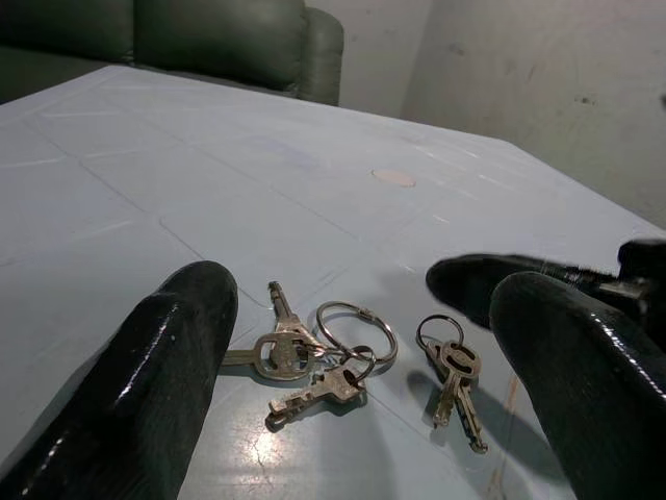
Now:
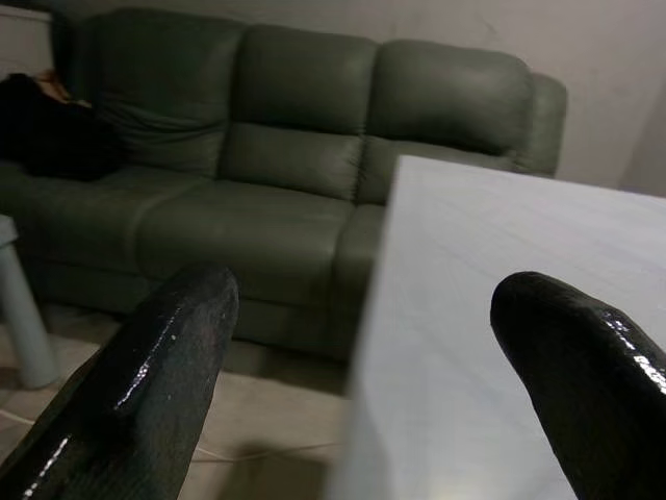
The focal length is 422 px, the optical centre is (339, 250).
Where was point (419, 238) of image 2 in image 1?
[24, 125]
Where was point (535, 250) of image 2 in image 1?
[178, 141]
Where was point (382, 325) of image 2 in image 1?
out of view
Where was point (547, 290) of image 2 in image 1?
on the gripper
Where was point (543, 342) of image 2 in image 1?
on the gripper
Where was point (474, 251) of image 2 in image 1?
[90, 139]
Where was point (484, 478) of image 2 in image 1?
out of view
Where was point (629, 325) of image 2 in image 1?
on the gripper
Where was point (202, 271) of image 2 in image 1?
on the gripper
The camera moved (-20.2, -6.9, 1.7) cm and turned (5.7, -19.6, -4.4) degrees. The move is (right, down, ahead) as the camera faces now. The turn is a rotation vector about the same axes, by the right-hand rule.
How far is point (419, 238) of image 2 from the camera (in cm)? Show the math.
In image 1: (24, 125)
Lens distortion: small
Without the rotation = (24, 125) rotated by (-5.7, 19.6, 4.4) degrees = (220, 171)
Disparity in x = 220 - 419 = -199 px
Pixels from centre = 220 - 339 = -119 px
Depth = (focal length · move right - pixels from centre · move ahead) / disparity = (422 · (-20.2) - (-119) · 1.7) / (-199) = (-8524.4 - (-202.3)) / (-199) = -8322.1 / (-199) = 41.8 cm
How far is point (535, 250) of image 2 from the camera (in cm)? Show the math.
In image 1: (178, 141)
Lens distortion: small
Without the rotation = (178, 141) rotated by (-5.7, 19.6, 4.4) degrees = (338, 185)
Disparity in x = 338 - 535 = -197 px
Pixels from centre = 338 - 339 = -1 px
Depth = (focal length · move right - pixels from centre · move ahead) / disparity = (422 · (-20.2) - (-1) · 1.7) / (-197) = (-8524.4 - (-1.7)) / (-197) = -8522.7 / (-197) = 43.3 cm
